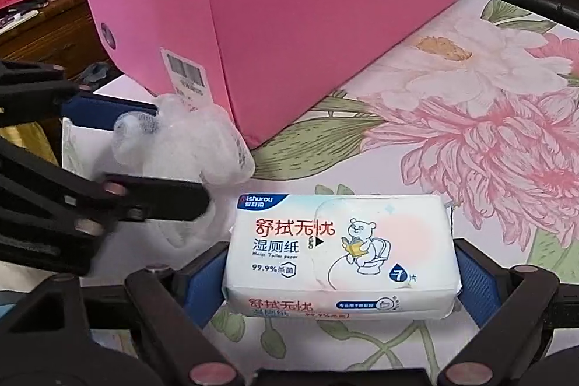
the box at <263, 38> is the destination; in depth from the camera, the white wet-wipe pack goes farther
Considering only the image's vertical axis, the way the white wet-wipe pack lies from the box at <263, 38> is down.
